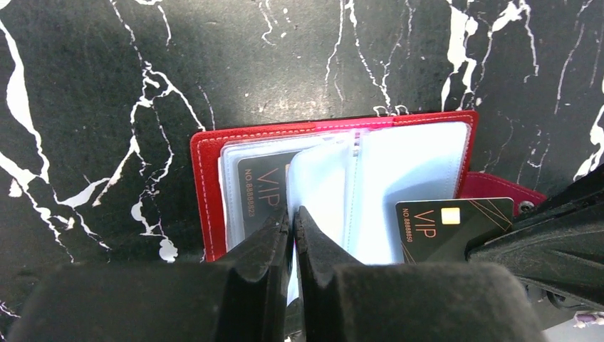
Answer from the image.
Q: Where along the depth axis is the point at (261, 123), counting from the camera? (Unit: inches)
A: 5.6 inches.
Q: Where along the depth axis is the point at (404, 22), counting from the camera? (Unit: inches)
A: 5.7 inches.
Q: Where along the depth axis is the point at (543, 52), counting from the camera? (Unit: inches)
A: 7.1 inches.
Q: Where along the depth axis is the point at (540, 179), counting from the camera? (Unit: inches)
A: 9.0 inches.
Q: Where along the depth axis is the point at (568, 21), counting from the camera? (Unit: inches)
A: 6.9 inches.
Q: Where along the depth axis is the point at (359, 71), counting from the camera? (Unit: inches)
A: 5.8 inches.
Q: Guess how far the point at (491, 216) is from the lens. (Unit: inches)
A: 6.2 inches.
